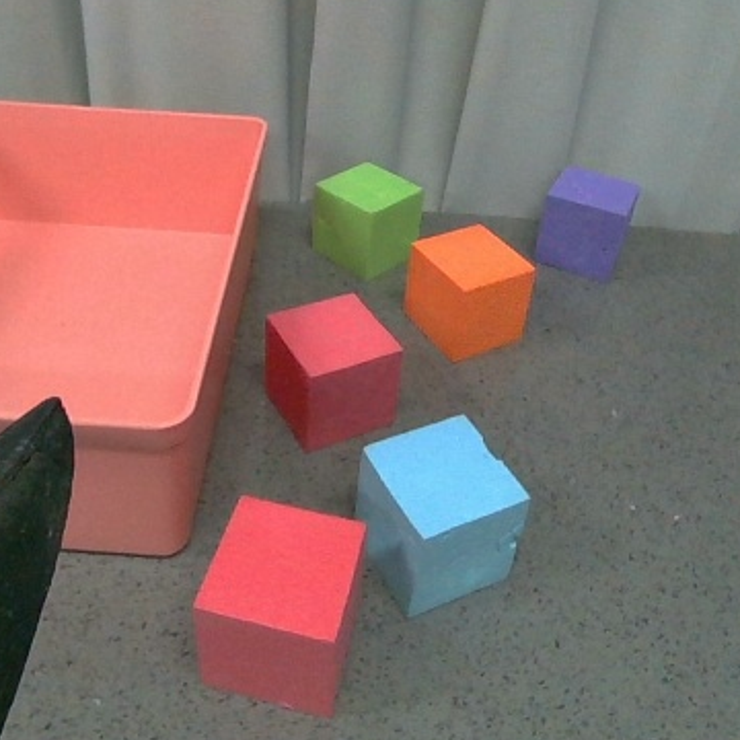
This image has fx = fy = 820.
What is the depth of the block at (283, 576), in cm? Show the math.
Actual size ≈ 8.0 cm
Edges: (254, 697), (300, 508)
Size in pixels = sqrt((300 - 254)^2 + (697 - 508)^2) = 195 px
Distance from the camera = focal length * actual size / size in pixels = 820 * 8.0 / 195 = 33.6 cm
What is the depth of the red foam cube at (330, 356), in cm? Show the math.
Actual size ≈ 8.0 cm
Edges: (316, 303), (353, 436)
Size in pixels = sqrt((353 - 316)^2 + (436 - 303)^2) = 138 px
Distance from the camera = focal length * actual size / size in pixels = 820 * 8.0 / 138 = 47.5 cm
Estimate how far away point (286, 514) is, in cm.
36.0
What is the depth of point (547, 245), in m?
0.65
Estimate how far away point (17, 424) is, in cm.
9.1
